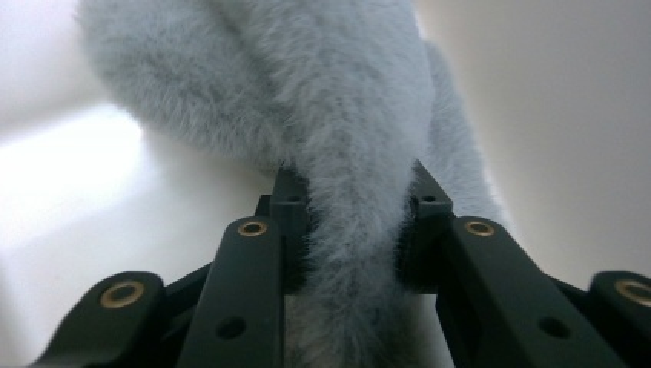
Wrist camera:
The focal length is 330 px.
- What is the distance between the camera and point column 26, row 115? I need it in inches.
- 5in
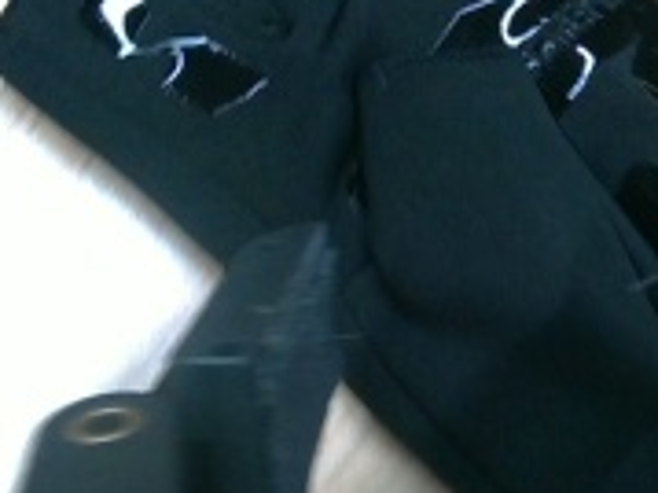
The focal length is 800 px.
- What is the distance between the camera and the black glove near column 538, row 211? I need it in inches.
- 5in
